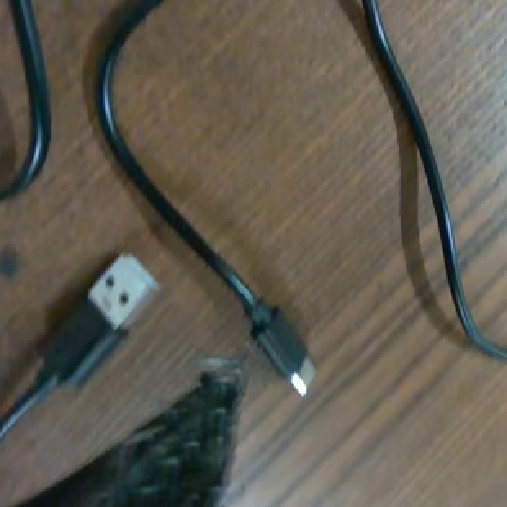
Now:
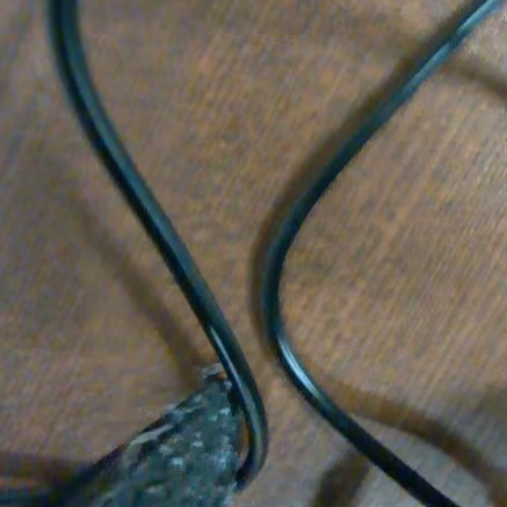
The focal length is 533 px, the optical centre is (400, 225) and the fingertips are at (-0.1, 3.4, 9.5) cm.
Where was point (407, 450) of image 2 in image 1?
[195, 220]
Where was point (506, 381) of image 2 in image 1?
[279, 185]
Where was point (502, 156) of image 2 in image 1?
[313, 16]
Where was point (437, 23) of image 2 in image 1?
out of view
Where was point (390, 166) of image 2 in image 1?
out of view
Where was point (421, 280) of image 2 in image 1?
[232, 91]
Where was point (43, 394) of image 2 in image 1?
out of view
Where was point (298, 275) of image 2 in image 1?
[133, 61]
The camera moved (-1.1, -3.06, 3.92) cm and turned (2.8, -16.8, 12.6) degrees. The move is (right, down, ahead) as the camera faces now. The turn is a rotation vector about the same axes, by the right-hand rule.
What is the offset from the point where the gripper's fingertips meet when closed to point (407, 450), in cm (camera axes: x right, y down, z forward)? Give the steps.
In image 1: (195, 220)
Lens distortion: small
Without the rotation = (195, 220) rotated by (-2.8, 16.8, -12.6) degrees = (365, 271)
Parallax in y = 271 − 450 = -179 px
Pixels from centre = 271 − 225 = 46 px
Depth = (focal length × move down − pixels from centre × move ahead) ÷ parallax = (533 × (-3.06) − 46 × 3.92) ÷ (-179) = (-1630.98 − 180.32) ÷ (-179) = -1811.3 ÷ (-179) = 10.1 cm
Right of the camera = (x − centre x) × depth ÷ focal length = (407 − 400) × 10.1 ÷ 533 = 0.1 cm
Down from the camera = (y − centre y) × depth ÷ focal length = (450 − 225) × 10.1 ÷ 533 = 4.3 cm
Offset = (right, down, depth) − fingertips = (0.1, 4.3, 10.1) − (-0.1, 3.4, 9.5) = (0.2, 0.9, 0.6) cm
Between the fingers? maybe
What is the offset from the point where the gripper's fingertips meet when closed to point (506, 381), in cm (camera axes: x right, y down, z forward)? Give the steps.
In image 1: (279, 185)
Lens distortion: small
Without the rotation = (279, 185) rotated by (-2.8, 16.8, -12.6) degrees = (433, 221)
Parallax in y = 221 − 381 = -160 px
Pixels from centre = 221 − 225 = -4 px
Depth = (focal length × move down − pixels from centre × move ahead) ÷ parallax = (533 × (-3.06) − (-4) × 3.92) ÷ (-160) = (-1630.98 − (-15.68)) ÷ (-160) = -1615.3 ÷ (-160) = 10.1 cm
Right of the camera = (x − centre x) × depth ÷ focal length = (506 − 400) × 10.1 ÷ 533 = 2.0 cm
Down from the camera = (y − centre y) × depth ÷ focal length = (381 − 225) × 10.1 ÷ 533 = 3.0 cm
Offset = (right, down, depth) − fingertips = (2.0, 3.0, 10.1) − (-0.1, 3.4, 9.5) = (2.1, -0.4, 0.6) cm
Between the fingers? maybe
